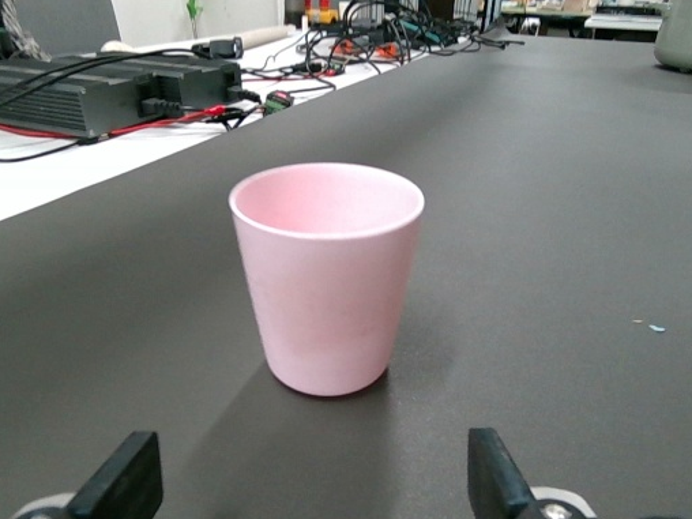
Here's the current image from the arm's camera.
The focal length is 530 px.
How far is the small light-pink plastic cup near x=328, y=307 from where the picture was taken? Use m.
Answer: 0.195
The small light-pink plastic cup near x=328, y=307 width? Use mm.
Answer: 62
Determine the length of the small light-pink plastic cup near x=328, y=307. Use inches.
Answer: 4.0
